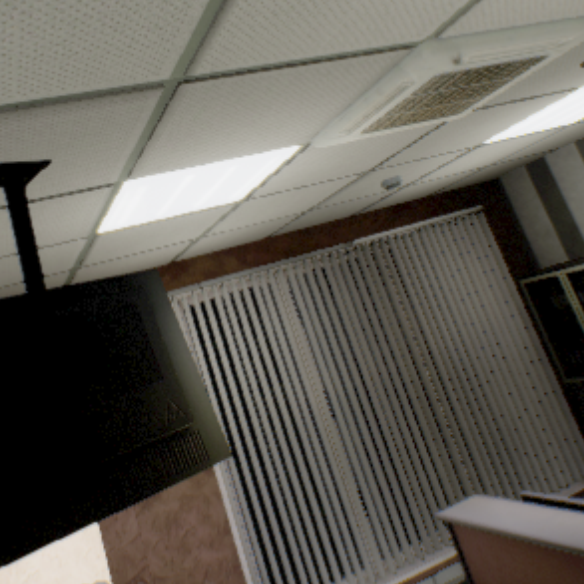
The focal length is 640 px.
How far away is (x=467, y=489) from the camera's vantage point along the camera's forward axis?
6671 millimetres

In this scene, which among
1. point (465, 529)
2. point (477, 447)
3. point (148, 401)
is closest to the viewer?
point (148, 401)

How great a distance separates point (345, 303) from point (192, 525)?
7.85 feet

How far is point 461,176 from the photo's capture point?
6.47 meters

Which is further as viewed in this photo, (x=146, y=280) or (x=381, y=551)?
(x=381, y=551)

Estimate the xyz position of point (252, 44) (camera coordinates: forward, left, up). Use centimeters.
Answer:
(182, 12, 75)

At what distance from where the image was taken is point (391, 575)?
632 cm

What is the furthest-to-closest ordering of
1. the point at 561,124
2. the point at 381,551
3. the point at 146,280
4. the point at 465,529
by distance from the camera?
1. the point at 381,551
2. the point at 561,124
3. the point at 465,529
4. the point at 146,280

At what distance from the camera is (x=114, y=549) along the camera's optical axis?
537cm

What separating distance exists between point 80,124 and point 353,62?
102 cm

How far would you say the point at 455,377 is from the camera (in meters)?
6.80

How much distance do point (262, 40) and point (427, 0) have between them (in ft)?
1.82

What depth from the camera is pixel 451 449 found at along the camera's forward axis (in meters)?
6.68

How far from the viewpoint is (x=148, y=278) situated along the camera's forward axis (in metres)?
2.89

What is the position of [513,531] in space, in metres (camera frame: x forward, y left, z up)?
(3.74, -1.05, -1.12)

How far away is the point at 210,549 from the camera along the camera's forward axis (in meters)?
5.71

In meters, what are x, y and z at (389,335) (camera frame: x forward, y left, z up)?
(6.62, -0.89, -0.35)

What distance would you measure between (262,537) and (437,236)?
338cm

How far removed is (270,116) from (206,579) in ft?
14.2

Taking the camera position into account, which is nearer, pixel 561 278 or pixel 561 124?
pixel 561 124

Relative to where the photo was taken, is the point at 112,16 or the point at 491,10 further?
the point at 491,10

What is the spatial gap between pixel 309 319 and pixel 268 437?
1.10 meters

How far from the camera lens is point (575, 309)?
668 cm
